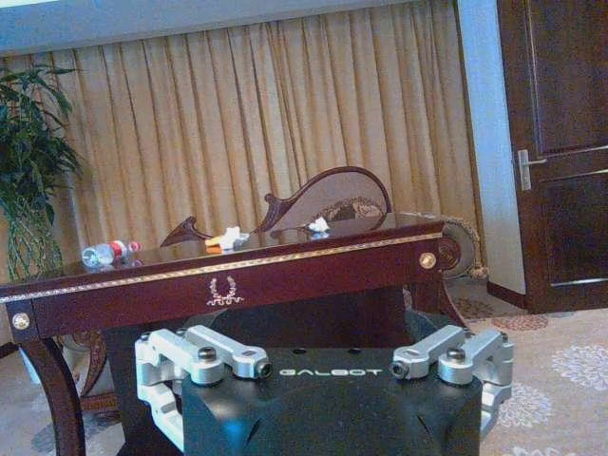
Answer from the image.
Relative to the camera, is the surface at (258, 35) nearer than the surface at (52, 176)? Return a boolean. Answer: False
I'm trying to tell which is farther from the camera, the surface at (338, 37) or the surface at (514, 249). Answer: surface at (338, 37)
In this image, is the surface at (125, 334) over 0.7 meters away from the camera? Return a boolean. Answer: True
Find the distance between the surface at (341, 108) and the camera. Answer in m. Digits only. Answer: 3.10
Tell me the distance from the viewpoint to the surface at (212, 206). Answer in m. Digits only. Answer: 3.10
